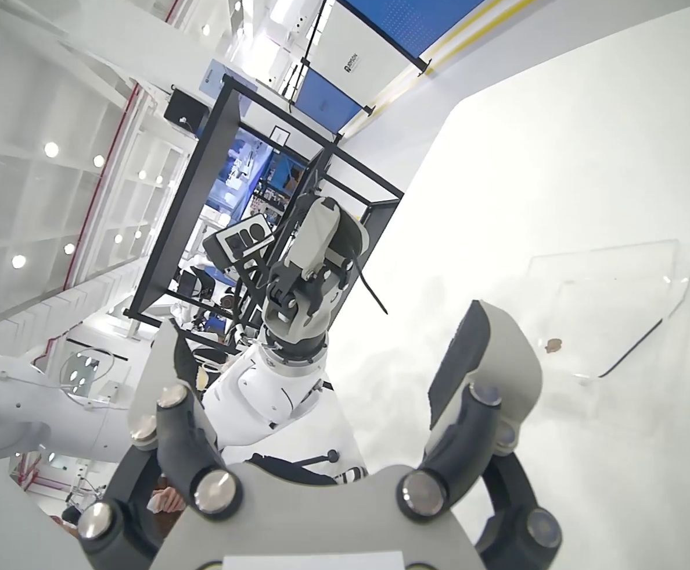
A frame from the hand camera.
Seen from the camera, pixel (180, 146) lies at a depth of 4.15 meters.
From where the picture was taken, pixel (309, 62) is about 3.28 meters away.
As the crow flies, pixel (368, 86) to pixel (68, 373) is 5.92 meters.
